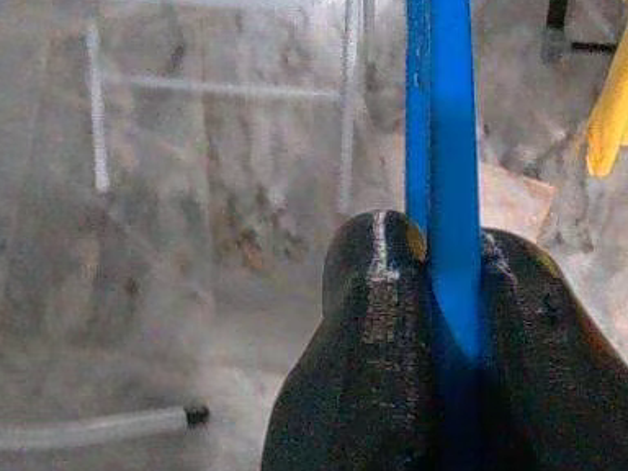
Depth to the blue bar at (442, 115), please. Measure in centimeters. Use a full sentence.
The blue bar at (442, 115) has a depth from the camera of 7.9cm.

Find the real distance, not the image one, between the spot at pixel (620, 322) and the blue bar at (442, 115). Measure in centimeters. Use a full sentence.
In the real scene, the spot at pixel (620, 322) and the blue bar at (442, 115) are separated by 91.6cm, point to point.

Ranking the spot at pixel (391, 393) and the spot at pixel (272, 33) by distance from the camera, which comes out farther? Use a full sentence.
In terms of distance to the camera, between the spot at pixel (391, 393) and the spot at pixel (272, 33) the larger belongs to the spot at pixel (272, 33).

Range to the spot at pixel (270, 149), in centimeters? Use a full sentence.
In this image, the depth of the spot at pixel (270, 149) is roughly 110.4cm.

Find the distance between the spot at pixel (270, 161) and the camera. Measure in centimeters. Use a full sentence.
The camera is separated from the spot at pixel (270, 161) by 108.8cm.

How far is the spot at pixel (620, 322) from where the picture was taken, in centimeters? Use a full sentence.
The spot at pixel (620, 322) lies at roughly 88.4cm from the camera.

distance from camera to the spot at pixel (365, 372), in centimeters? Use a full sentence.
From the viewpoint of this photo, the spot at pixel (365, 372) is 6.3cm away.

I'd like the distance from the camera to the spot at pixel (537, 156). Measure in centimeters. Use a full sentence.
The distance from the camera to the spot at pixel (537, 156) is 106.9cm.

